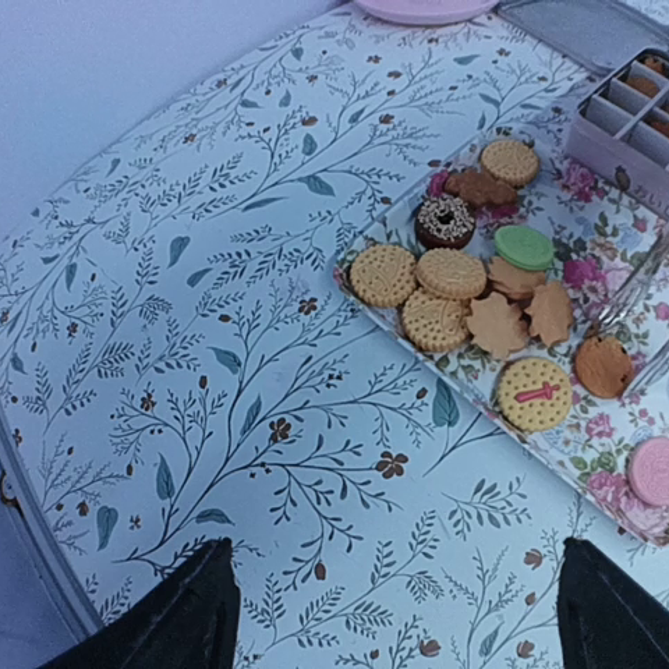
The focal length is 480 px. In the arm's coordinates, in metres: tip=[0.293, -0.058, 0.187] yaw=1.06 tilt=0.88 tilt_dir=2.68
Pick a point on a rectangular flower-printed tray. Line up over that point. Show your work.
Rectangular flower-printed tray: at (600, 229)
Where the gripper would land: (418, 547)
Error right in the image ≈ 0.146 m
Error up in the image ≈ 0.222 m
Image right, in the arm's axes = (cos(yaw), sin(yaw)) = (cos(1.06), sin(1.06)) = (0.489, 0.872)
Image up, in the arm's axes = (-sin(yaw), cos(yaw)) = (-0.872, 0.489)
Move = error right * image right + error up * image up = 0.146 * (0.489, 0.872) + 0.222 * (-0.872, 0.489) = (-0.122, 0.236) m
Goal = tip + move = (0.293, -0.058) + (-0.122, 0.236) = (0.171, 0.178) m
Length of the move = sqrt((-0.122)^2 + 0.236^2) = 0.266 m
Already lined up (within 0.02 m)? 0.266 >= 0.02, so no
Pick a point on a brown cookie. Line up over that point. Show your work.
Brown cookie: at (602, 363)
Where the gripper would land: (418, 547)
Error right in the image ≈ 0.123 m
Error up in the image ≈ 0.109 m
Image right, in the arm's axes = (cos(yaw), sin(yaw)) = (cos(1.06), sin(1.06)) = (0.489, 0.872)
Image up, in the arm's axes = (-sin(yaw), cos(yaw)) = (-0.872, 0.489)
Move = error right * image right + error up * image up = 0.123 * (0.489, 0.872) + 0.109 * (-0.872, 0.489) = (-0.035, 0.161) m
Goal = tip + move = (0.293, -0.058) + (-0.035, 0.161) = (0.258, 0.103) m
Length of the move = sqrt((-0.035)^2 + 0.161^2) = 0.165 m
Already lined up (within 0.02 m)? 0.165 >= 0.02, so no
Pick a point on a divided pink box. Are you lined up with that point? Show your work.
Divided pink box: at (612, 138)
Where the gripper would land: (418, 547)
Error right in the image ≈ 0.155 m
Error up in the image ≈ 0.270 m
Image right, in the arm's axes = (cos(yaw), sin(yaw)) = (cos(1.06), sin(1.06)) = (0.489, 0.872)
Image up, in the arm's axes = (-sin(yaw), cos(yaw)) = (-0.872, 0.489)
Move = error right * image right + error up * image up = 0.155 * (0.489, 0.872) + 0.270 * (-0.872, 0.489) = (-0.160, 0.267) m
Goal = tip + move = (0.293, -0.058) + (-0.160, 0.267) = (0.133, 0.209) m
Length of the move = sqrt((-0.160)^2 + 0.267^2) = 0.311 m
Lined up (within 0.02 m)? 0.311 >= 0.02, so no
